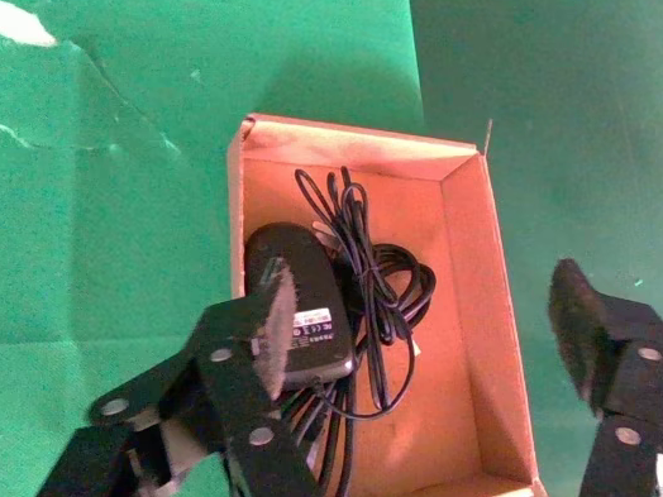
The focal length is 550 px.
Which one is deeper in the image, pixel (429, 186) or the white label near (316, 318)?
Pixel (429, 186)
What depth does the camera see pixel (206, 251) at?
351 millimetres
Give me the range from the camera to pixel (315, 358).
306 millimetres
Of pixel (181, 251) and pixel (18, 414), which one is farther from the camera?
Pixel (181, 251)
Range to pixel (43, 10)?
348 millimetres
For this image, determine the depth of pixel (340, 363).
310 millimetres
